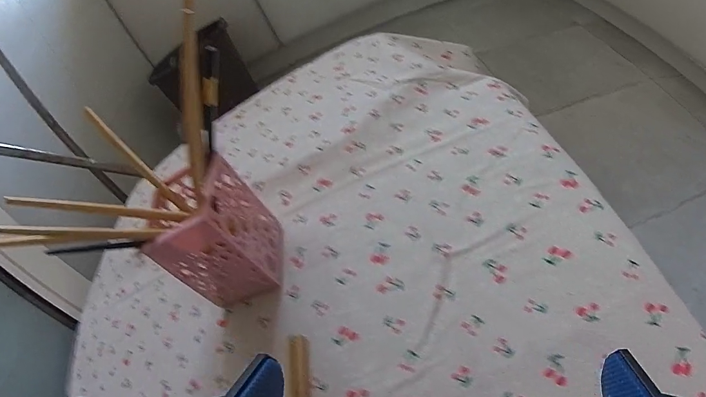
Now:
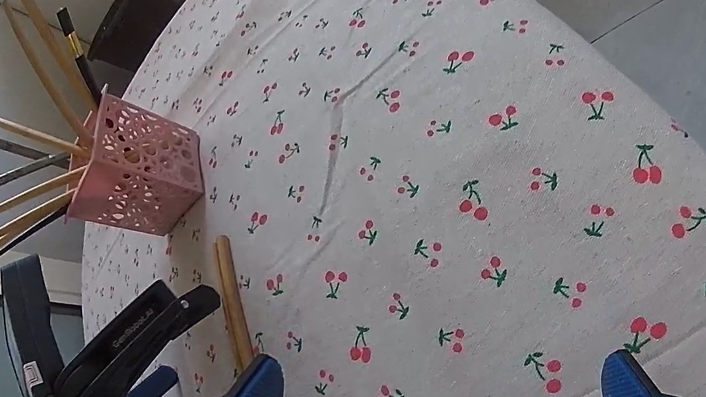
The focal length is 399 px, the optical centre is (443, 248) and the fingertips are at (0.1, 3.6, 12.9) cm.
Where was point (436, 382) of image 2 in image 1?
out of view
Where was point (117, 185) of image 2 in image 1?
[207, 248]
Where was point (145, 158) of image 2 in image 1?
[240, 233]
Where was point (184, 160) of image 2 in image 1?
[269, 248]
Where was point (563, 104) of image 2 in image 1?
[632, 309]
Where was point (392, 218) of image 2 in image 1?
[486, 369]
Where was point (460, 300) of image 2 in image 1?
out of view
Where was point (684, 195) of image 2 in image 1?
[703, 385]
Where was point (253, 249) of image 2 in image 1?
[336, 359]
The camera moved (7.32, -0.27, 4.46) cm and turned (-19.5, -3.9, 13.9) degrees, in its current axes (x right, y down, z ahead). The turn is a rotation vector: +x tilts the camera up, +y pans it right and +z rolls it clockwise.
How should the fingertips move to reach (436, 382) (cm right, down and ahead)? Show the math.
In image 1: out of view, so can't triangulate
Depth ≈ 16.8 cm
Right of the camera ≈ -0.3 cm
Down from the camera ≈ 5.9 cm
From the fingertips = (right, down, depth) − fingertips = (-0.3, 5.9, 16.8) − (0.1, 3.6, 12.9) = (-0.4, 2.3, 3.9) cm
Between the fingers? no
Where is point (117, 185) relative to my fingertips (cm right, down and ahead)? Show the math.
In image 1: (207, 248)
Lens distortion: too large to triangulate
Depth ≈ 20.6 cm
Right of the camera ≈ -22.8 cm
Down from the camera ≈ -4.4 cm
From the fingertips = (right, down, depth) − fingertips = (-22.8, -4.4, 20.6) − (0.1, 3.6, 12.9) = (-22.9, -8.0, 7.7) cm
Between the fingers? no
